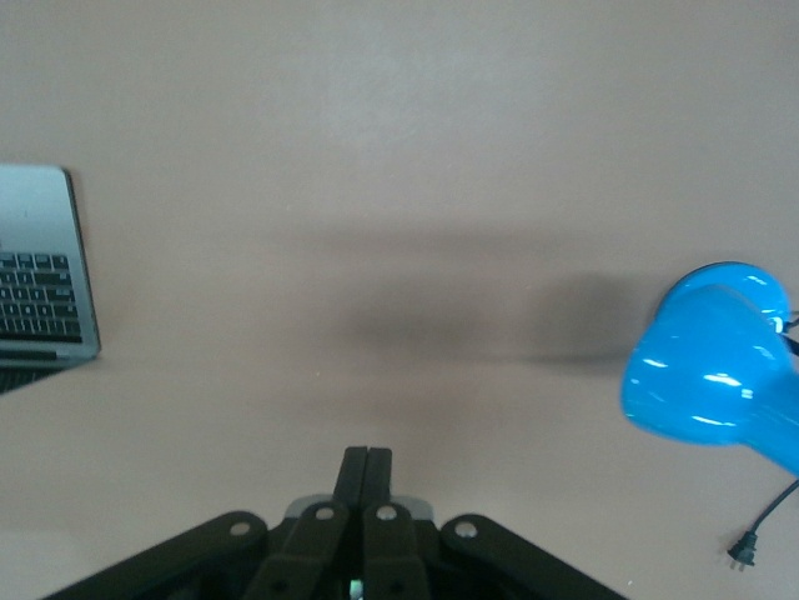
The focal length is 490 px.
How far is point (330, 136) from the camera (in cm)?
48.1
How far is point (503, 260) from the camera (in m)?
0.52
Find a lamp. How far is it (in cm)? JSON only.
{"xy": [712, 370], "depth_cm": 29.0}
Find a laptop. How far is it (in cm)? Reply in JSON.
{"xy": [44, 283], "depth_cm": 52.5}
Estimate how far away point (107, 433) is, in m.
0.59
